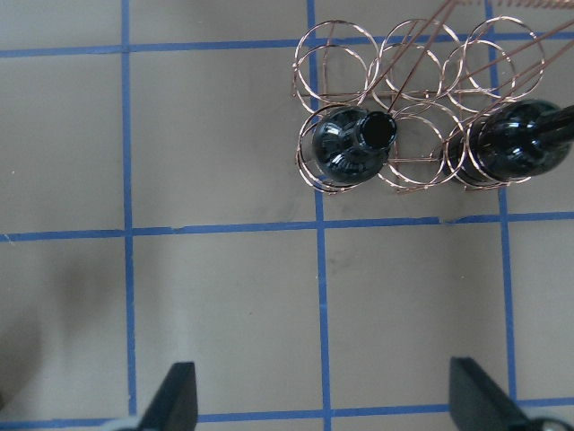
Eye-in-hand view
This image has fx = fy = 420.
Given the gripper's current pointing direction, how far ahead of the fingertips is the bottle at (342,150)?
Roughly 207 millimeters ahead of the tips.
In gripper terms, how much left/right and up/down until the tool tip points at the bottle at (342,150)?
Move the gripper 33 millimeters right and 91 millimeters up.
